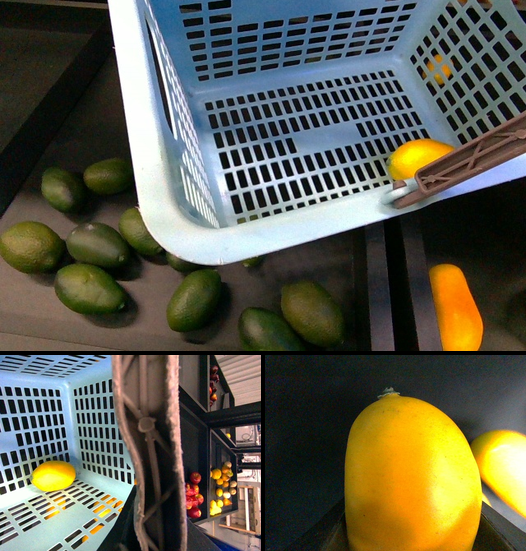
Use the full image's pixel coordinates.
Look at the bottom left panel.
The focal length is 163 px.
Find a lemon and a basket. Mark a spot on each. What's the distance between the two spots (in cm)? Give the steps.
Lemon: pixel (53, 475), depth ≈ 28.1 cm
Basket: pixel (102, 424), depth ≈ 28.4 cm
Difference across the image ≈ 12.2 cm
Depth difference = 28.4 − 28.1 = 0.3 cm
Total distance = √(difference across the image² + depth difference²) = √(12.2² + 0.3²) = 12.2 cm
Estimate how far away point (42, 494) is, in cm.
30.3
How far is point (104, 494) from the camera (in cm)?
29.9
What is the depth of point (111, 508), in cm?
26.3
